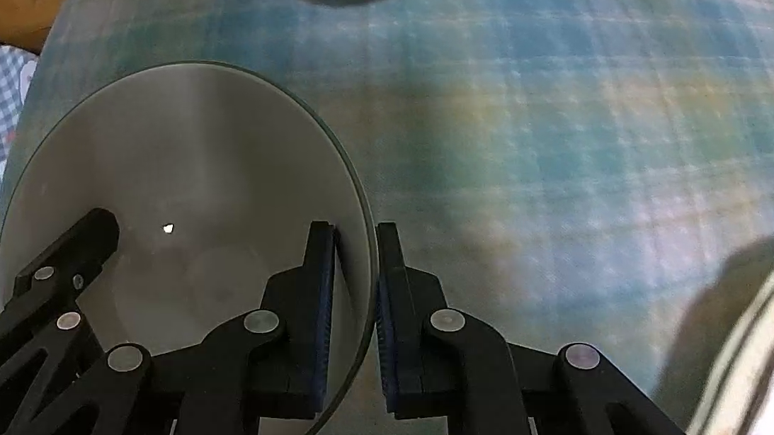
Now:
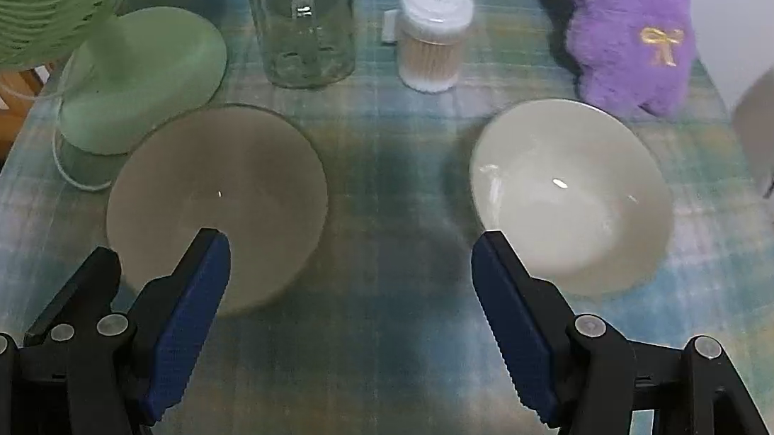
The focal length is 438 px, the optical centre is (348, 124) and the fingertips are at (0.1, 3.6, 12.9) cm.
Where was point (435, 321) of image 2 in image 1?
[555, 12]
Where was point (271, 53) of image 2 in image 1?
out of view
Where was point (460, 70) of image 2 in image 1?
out of view
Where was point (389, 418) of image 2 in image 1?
[535, 98]
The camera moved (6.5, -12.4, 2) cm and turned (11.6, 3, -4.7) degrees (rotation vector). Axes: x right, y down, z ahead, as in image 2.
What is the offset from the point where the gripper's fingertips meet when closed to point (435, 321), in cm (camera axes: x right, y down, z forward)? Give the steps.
Same point in image 1: (555, 12)
Lens distortion: too large to triangulate
Estimated depth: about 23.5 cm
Right of the camera: about 5.1 cm
Down from the camera: about 11.5 cm
Offset = (right, down, depth) - fingertips = (5.1, 11.5, 23.5) - (0.1, 3.6, 12.9) = (5.0, 7.9, 10.6) cm
Would closing now pinch that exact spot? no
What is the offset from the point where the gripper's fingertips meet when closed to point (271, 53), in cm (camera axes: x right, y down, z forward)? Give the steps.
Same point in image 1: out of view, so can't triangulate
Estimated depth: about 31.8 cm
Right of the camera: about -5.7 cm
Down from the camera: about -5.3 cm
Offset = (right, down, depth) - fingertips = (-5.7, -5.3, 31.8) - (0.1, 3.6, 12.9) = (-5.8, -8.9, 18.9) cm
Would closing now pinch that exact spot? no
